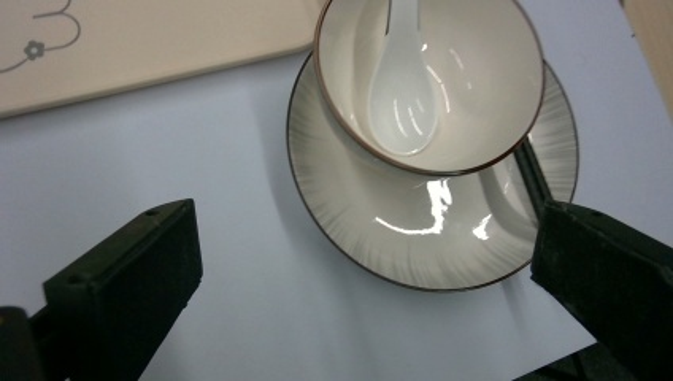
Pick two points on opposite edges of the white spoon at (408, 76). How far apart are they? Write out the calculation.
Physical size: about 3.3 cm
Edge pixels: (373, 79), (428, 75)
Size in the image = sqrt((428 - 373)^2 + (79 - 75)^2) = 55 px
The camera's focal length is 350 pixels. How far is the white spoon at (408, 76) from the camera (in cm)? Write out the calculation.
Depth = focal length * physical size / size in the image = 350 * 3.3 / 55 = 21.0 cm
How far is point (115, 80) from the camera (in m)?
0.21
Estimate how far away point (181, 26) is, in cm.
22.2
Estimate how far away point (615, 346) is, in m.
0.07
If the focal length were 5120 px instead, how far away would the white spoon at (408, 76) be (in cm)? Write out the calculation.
Depth = focal length * physical size / size in the image = 5120 * 3.3 / 55 = 307.2 cm
